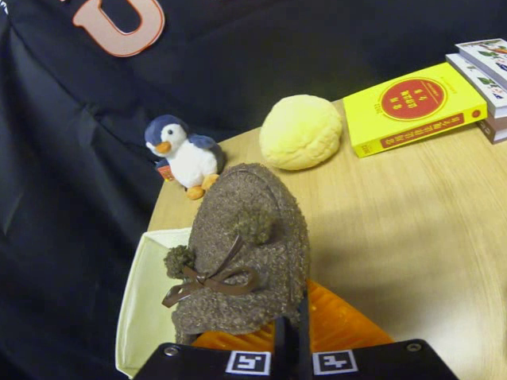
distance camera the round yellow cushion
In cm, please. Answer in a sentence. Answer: The distance between the lens and the round yellow cushion is 46.3 centimetres.
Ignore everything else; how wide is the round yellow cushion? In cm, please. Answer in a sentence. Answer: The round yellow cushion has a width of 15.2 centimetres.
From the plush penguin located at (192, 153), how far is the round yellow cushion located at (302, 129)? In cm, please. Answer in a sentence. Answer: The estimated distance from the round yellow cushion located at (302, 129) to the plush penguin located at (192, 153) is 27.2 centimetres.
